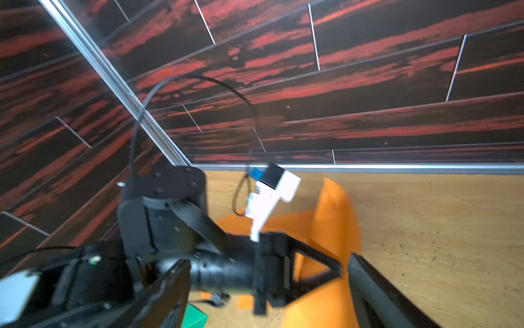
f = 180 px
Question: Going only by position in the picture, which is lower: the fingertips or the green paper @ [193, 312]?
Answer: The green paper @ [193, 312]

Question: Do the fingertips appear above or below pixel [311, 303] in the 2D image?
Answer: Above

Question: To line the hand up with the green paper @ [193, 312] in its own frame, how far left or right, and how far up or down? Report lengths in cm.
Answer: Left 16 centimetres, then down 36 centimetres

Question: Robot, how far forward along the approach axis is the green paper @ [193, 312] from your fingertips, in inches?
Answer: Approx. 6 inches

